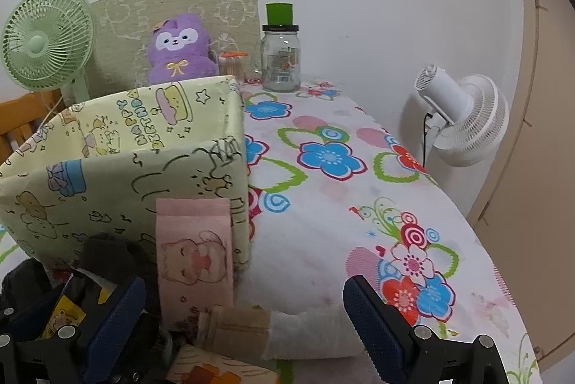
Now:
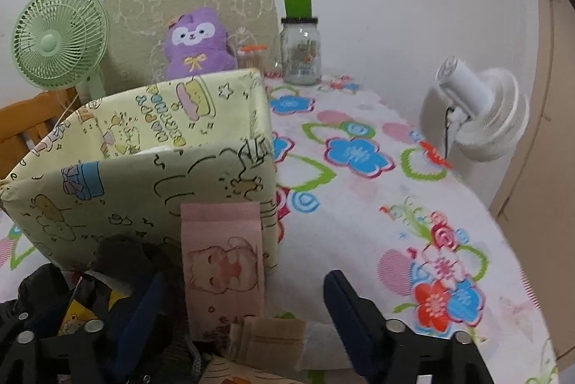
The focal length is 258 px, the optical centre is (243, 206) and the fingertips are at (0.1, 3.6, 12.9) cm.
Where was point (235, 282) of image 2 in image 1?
[205, 273]
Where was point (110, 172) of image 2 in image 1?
[92, 169]
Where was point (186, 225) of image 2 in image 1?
[160, 219]
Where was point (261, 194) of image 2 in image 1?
[231, 191]
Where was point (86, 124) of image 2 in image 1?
[69, 127]
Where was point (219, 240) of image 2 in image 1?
[191, 234]
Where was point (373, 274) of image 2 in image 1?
[341, 270]
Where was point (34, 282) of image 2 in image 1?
[17, 277]
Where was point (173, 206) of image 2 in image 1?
[150, 202]
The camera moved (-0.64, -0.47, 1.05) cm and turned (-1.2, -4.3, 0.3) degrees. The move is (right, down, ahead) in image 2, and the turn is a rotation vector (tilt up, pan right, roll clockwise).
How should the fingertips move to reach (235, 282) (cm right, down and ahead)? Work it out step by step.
In image 1: (205, 273)
Lens distortion: small
Corrected for the turn = (205, 273) rotated by (1.2, 4.3, -0.3) degrees = (225, 267)
Parallax in y = 267 - 282 = -15 px
Pixels from centre = 267 - 206 = 61 px
Depth = (focal length * move down - pixels from centre * move ahead) / parallax = (258 * (-0.47) - 61 * 1.05) / (-15) = (-121.26 - 64.05) / (-15) = -185.31 / (-15) = 12.4 cm
Right of the camera = (x - centre x) * depth / focal length = (235 - 243) * 12.4 / 258 = -0.4 cm
Down from the camera = (y - centre y) * depth / focal length = (282 - 206) * 12.4 / 258 = 3.7 cm
Offset = (right, down, depth) - fingertips = (-0.4, 3.7, 12.4) - (0.1, 3.6, 12.9) = (-0.5, 0.1, -0.5) cm
Between the fingers? yes
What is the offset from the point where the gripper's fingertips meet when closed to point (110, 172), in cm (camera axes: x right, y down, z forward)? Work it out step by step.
In image 1: (92, 169)
Lens distortion: too large to triangulate
Depth: about 11.1 cm
Right of the camera: about -6.4 cm
Down from the camera: about -1.6 cm
Offset = (right, down, depth) - fingertips = (-6.4, -1.6, 11.1) - (0.1, 3.6, 12.9) = (-6.5, -5.2, -1.8) cm
Between the fingers? no
